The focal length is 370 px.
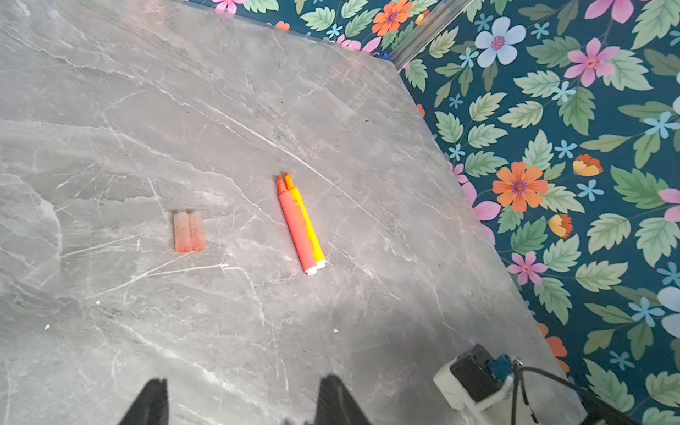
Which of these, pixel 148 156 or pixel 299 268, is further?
pixel 299 268

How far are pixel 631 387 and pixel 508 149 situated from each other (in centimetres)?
40.6

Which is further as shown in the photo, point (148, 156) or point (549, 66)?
point (549, 66)

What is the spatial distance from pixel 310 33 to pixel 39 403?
709 millimetres

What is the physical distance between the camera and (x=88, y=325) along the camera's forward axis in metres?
0.26

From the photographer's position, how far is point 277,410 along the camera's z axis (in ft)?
1.14

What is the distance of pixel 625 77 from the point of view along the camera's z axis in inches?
28.01

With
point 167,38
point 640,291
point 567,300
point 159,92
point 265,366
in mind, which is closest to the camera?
point 265,366

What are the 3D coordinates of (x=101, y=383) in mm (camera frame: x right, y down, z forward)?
(-182, 124, 255)

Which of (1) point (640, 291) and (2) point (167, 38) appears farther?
(1) point (640, 291)

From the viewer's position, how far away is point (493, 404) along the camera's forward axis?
356 mm

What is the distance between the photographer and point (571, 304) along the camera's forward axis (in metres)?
0.79

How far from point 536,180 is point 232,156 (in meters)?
0.60

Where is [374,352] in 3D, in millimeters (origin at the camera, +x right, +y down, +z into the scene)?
(33, 152, 464)

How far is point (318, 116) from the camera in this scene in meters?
0.60

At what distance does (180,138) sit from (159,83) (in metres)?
0.08

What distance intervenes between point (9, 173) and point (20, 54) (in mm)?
135

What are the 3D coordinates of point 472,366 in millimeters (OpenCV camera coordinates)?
(107, 123, 366)

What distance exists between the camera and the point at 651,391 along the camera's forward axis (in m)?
0.73

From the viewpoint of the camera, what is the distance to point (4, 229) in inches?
9.51

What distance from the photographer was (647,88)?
27.41 inches

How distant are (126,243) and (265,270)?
15.1 centimetres

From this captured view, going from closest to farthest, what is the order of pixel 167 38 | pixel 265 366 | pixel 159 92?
pixel 265 366
pixel 159 92
pixel 167 38
